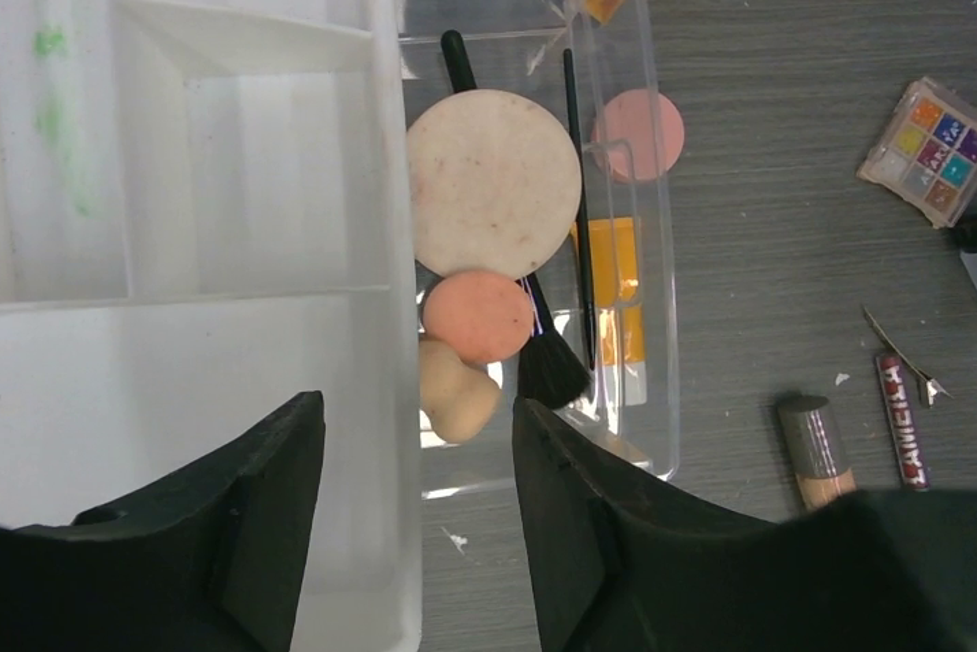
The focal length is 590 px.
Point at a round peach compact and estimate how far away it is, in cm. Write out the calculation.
Pixel: (479, 311)
Edges: (438, 285), (522, 345)
Size in the image = √((522 − 438)² + (345 − 285)²) = 103 px
Real size ≈ 5.0 cm
Distance = focal length × real size ÷ size in the image = 590 × 5.0 ÷ 103 = 28.6 cm
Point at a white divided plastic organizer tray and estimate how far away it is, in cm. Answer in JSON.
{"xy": [81, 160], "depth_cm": 16.2}
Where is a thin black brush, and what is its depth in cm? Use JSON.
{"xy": [568, 58], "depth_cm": 34.2}
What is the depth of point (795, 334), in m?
0.39
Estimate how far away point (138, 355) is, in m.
0.17
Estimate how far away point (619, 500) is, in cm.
7.7
